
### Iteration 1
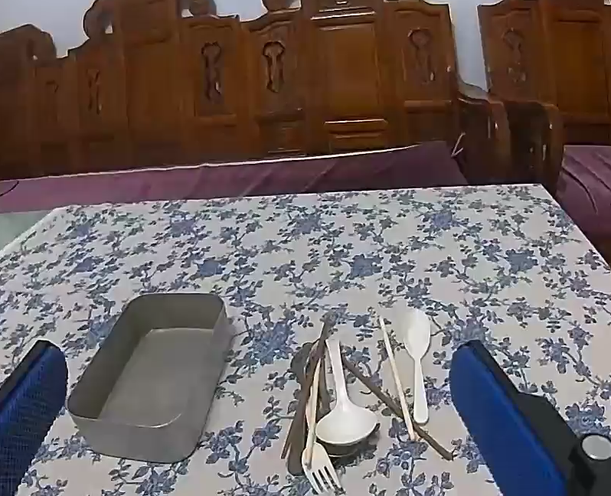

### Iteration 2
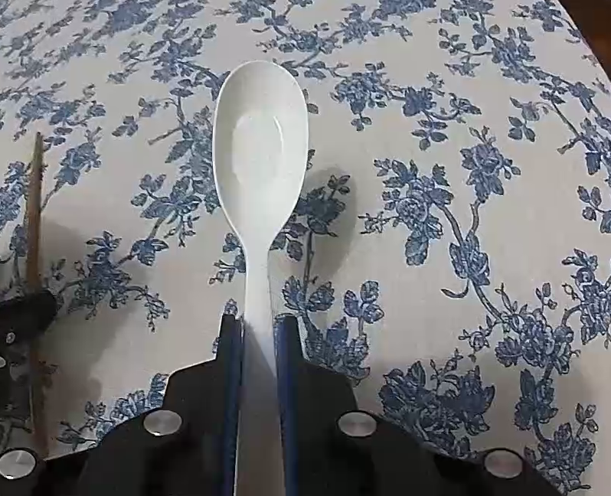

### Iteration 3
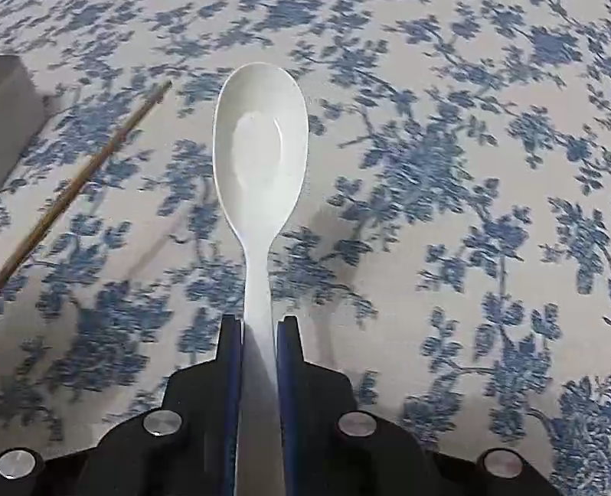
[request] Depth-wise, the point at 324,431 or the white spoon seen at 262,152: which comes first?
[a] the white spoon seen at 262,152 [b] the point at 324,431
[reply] b
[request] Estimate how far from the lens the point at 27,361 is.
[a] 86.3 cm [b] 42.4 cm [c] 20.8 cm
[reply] c
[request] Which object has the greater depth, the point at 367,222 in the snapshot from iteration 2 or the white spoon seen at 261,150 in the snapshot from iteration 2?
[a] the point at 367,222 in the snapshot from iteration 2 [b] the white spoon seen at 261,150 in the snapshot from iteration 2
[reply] a
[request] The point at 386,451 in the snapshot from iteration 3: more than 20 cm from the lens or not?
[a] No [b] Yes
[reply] a
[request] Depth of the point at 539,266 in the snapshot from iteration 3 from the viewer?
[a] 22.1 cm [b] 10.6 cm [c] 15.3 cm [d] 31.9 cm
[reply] a
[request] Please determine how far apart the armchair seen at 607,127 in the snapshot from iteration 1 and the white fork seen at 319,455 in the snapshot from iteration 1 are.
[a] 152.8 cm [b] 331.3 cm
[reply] a
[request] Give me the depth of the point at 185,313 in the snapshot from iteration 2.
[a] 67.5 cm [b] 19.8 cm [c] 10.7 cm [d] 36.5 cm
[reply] b
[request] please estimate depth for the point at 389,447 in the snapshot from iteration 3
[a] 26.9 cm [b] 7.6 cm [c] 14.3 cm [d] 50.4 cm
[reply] b
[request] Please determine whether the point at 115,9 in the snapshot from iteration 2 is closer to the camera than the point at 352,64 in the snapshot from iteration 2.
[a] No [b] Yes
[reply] a
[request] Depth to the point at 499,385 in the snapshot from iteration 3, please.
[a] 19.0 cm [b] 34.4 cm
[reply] a
